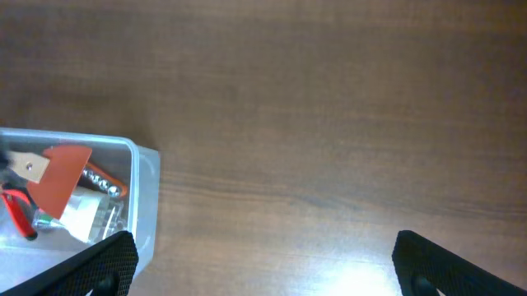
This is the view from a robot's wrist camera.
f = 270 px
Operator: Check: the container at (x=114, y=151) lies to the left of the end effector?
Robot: yes
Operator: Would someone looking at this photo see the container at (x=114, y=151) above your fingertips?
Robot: yes
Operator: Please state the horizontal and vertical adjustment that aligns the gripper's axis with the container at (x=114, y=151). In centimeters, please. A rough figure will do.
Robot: left by 22 cm; down by 10 cm
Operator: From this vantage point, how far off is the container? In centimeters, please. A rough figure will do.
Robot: 40 cm
